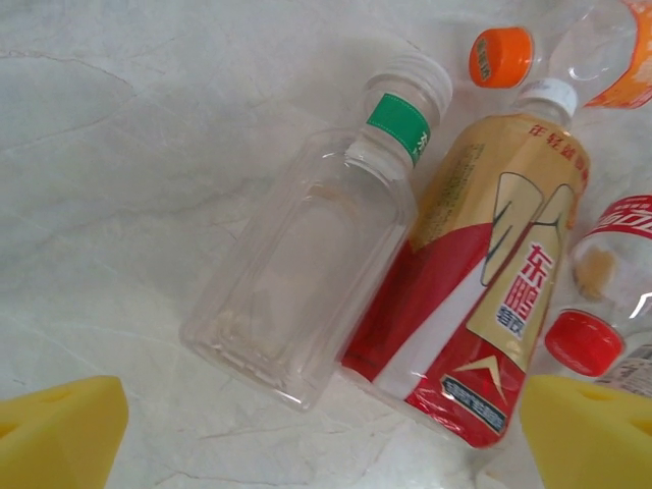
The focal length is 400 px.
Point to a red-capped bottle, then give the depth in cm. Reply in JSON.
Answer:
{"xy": [601, 295], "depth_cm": 20.1}

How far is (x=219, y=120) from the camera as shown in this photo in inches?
7.91

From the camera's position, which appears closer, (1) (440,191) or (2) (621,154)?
(1) (440,191)

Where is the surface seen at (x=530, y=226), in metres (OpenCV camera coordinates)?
(0.085, -0.008, 0.161)

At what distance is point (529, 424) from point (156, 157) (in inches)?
7.14

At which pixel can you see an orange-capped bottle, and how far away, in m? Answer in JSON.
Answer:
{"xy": [601, 61], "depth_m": 0.208}

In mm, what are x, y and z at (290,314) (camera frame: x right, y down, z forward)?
(-14, 33, 196)

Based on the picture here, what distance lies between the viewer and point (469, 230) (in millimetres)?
156

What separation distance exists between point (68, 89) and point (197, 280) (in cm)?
10.8

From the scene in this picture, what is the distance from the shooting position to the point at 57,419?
0.070 metres

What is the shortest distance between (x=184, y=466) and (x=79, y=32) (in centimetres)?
20.8

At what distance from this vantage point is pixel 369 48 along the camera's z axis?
0.229 m

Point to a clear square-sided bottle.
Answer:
(307, 276)

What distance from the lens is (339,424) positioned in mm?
194

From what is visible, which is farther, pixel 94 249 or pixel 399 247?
pixel 94 249

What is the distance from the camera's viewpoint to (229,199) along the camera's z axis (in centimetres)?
19.7

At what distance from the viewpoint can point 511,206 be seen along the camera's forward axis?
160mm

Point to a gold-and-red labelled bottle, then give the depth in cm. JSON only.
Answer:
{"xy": [479, 307], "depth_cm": 14.9}

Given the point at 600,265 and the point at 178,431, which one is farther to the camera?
the point at 600,265

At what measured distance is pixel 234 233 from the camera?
0.639ft

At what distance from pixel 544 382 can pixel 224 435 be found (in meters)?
0.144
